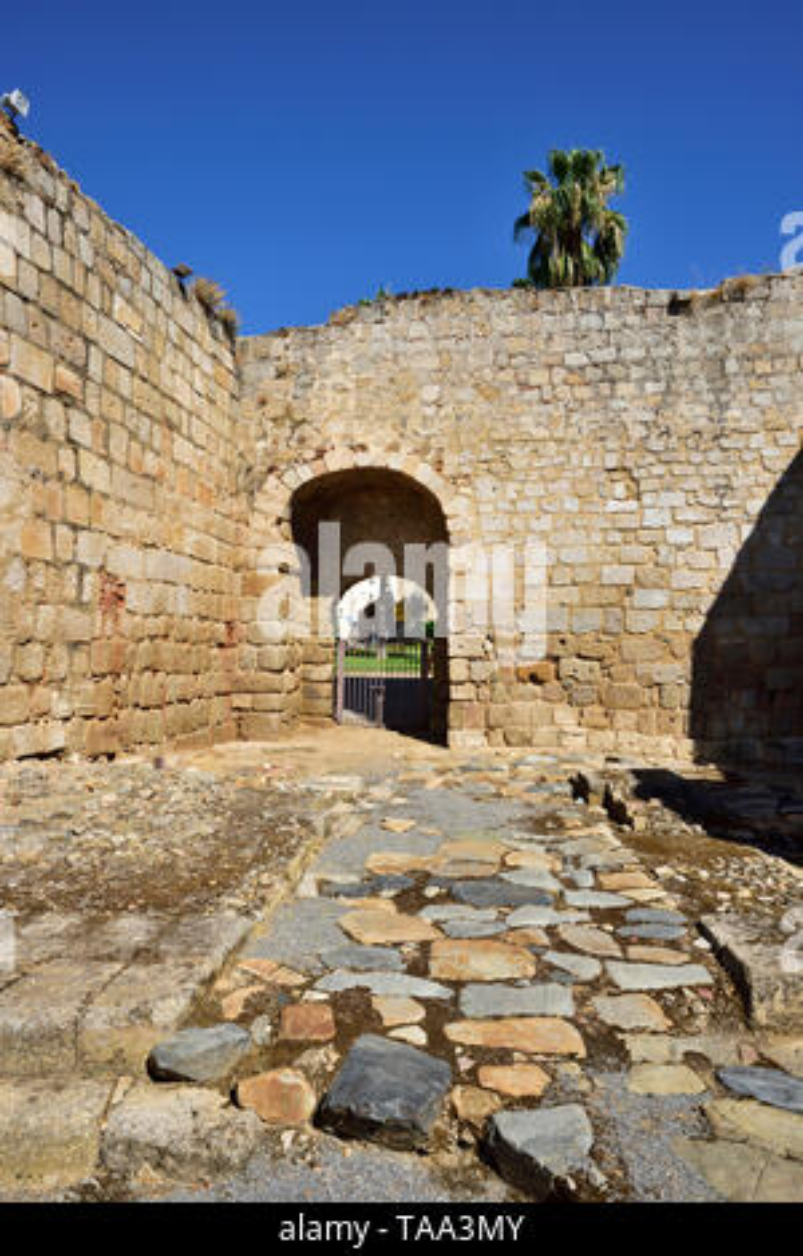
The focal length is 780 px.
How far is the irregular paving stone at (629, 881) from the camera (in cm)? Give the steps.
Edges: (599, 883), (652, 879)
Actual size ≈ 24.5 cm
Size in pixels = √((652 - 599)² + (883 - 879)²) = 53 px
Distance from the camera = focal length · actual size / size in pixels = 780 · 24.5 / 53 = 360.6 cm
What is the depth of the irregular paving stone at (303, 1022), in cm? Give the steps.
Edges: (279, 1022), (334, 1022)
Actual size ≈ 15.9 cm
Size in pixels = 334 - 279 = 55 px
Distance from the camera = focal length · actual size / size in pixels = 780 · 15.9 / 55 = 225.5 cm
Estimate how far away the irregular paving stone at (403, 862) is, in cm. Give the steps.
Edges: (365, 863), (432, 863)
Actual size ≈ 33.5 cm
Size in pixels = 432 - 365 = 67 px
Distance from the camera = focal length · actual size / size in pixels = 780 · 33.5 / 67 = 390.0 cm
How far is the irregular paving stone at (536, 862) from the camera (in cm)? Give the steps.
Edges: (504, 859), (561, 864)
Actual size ≈ 29.0 cm
Size in pixels = √((561 - 504)² + (864 - 859)²) = 57 px
Distance from the camera = focal length · actual size / size in pixels = 780 · 29.0 / 57 = 396.8 cm
